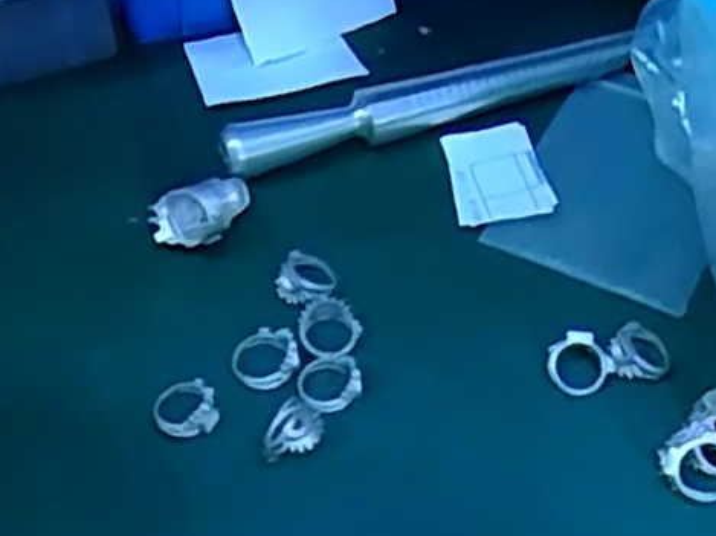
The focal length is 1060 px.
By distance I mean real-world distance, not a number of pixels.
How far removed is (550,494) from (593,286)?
0.09 metres

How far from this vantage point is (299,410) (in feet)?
1.17

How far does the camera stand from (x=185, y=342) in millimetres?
375

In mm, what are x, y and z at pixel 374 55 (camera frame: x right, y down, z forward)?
(8, -97, 486)

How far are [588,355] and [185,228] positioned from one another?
0.15 m

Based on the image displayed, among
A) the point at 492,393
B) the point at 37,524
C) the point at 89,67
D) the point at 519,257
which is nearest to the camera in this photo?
the point at 37,524

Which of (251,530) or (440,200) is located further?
(440,200)

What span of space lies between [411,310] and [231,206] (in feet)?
0.27

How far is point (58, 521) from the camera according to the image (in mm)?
336

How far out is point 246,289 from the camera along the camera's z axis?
0.39 m

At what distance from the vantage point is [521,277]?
1.324ft

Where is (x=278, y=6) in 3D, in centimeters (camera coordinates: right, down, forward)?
(-3.5, -11.6, 47.4)

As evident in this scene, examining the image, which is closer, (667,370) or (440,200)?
(667,370)

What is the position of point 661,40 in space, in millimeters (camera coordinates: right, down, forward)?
(84, -63, 298)

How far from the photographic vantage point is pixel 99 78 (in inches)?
18.48

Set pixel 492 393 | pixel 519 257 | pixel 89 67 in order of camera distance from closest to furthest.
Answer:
1. pixel 492 393
2. pixel 519 257
3. pixel 89 67

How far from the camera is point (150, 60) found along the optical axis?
477mm

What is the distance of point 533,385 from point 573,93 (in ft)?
0.49

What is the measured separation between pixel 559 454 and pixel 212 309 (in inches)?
5.18

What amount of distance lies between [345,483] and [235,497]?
0.04 m

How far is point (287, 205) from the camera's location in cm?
42.8

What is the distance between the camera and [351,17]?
485 mm

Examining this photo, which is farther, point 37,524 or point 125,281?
point 125,281
